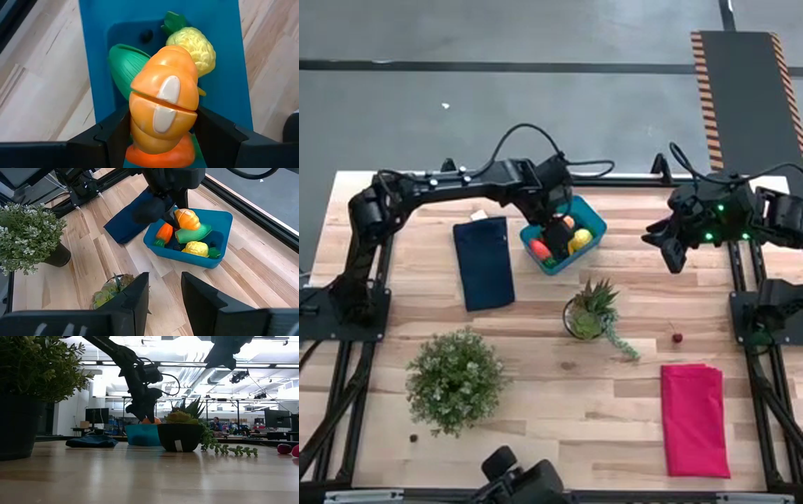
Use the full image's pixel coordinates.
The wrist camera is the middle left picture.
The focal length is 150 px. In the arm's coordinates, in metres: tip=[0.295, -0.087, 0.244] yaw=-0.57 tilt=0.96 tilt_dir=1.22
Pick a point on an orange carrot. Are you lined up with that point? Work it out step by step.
Orange carrot: at (164, 231)
Spot straight below the gripper: (193, 324)
Offset right in the image ≈ -0.041 m
Offset up in the image ≈ 0.224 m
Image right, in the arm's axes = (cos(yaw), sin(yaw)) = (cos(-0.57), sin(-0.57)) = (0.842, -0.540)
Image up, in the arm's axes = (-sin(yaw), cos(yaw)) = (0.540, 0.842)
Move = offset right × image right + offset up × image up = -0.041 × (0.842, -0.540) + 0.224 × (0.540, 0.842) = (0.086, 0.211) m
Target = tip + move = (0.295, -0.087) + (0.086, 0.211) = (0.381, 0.124) m
Length of the move = √(0.086² + 0.211²) = 0.228 m
Lined up (within 0.02 m)? 0.228 ≥ 0.02, so no
